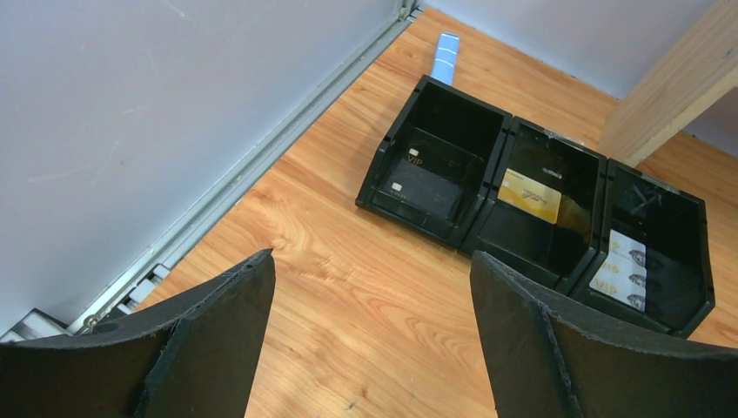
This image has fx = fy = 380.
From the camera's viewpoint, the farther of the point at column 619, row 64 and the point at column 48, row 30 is the point at column 619, row 64.
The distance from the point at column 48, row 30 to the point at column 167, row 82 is 99mm.
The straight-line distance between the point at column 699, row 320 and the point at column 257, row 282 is 438mm.
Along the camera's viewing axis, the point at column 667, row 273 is 425mm out.
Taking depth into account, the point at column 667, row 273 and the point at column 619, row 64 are 372mm apart.
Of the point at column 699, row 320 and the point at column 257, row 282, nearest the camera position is the point at column 257, row 282.
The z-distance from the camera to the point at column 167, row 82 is 320mm.
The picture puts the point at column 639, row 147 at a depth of 422mm.
